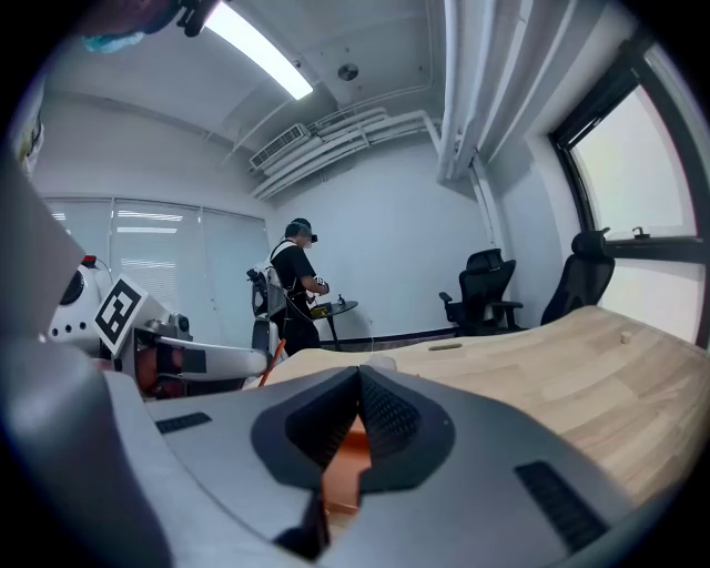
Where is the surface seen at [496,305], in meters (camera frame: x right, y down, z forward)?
(1.019, 0.165, 1.014)

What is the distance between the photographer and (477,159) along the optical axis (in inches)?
49.32

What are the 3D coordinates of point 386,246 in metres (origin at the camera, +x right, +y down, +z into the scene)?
(0.389, -0.482, 2.169)

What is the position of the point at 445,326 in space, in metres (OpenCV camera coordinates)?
(1.156, 0.572, 2.013)

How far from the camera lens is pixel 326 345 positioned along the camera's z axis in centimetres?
253.8

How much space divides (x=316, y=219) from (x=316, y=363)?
229.3cm

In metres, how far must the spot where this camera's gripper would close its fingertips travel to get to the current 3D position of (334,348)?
2.509

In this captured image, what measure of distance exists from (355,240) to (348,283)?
62.4cm

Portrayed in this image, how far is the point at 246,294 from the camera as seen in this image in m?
2.066

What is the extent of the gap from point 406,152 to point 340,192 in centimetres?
111.2

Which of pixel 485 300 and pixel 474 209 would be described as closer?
pixel 485 300

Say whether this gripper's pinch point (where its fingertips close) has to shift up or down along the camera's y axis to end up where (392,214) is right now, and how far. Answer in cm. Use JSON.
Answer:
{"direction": "up", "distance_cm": 96.0}

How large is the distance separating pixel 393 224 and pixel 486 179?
120.3cm

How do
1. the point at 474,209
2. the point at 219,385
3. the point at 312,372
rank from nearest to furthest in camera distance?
the point at 219,385 → the point at 312,372 → the point at 474,209

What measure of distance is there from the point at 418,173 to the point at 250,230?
2.558m

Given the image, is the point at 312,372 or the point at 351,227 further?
the point at 351,227

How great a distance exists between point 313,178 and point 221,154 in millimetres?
1531

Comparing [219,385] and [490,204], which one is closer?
[219,385]

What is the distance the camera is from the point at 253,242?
90.31 inches

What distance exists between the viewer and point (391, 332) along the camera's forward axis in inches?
90.20

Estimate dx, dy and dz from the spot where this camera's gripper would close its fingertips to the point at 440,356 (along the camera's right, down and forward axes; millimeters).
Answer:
(279, 186, 380)

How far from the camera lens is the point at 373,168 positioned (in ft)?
6.910

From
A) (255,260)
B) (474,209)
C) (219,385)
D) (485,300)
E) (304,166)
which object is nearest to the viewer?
(219,385)

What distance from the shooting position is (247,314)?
79.64 inches

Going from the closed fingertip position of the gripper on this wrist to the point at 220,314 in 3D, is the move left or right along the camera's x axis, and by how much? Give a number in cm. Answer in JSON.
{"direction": "left", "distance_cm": 165.5}

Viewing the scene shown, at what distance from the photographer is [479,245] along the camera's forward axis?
5.767ft

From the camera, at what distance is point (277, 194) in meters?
2.685
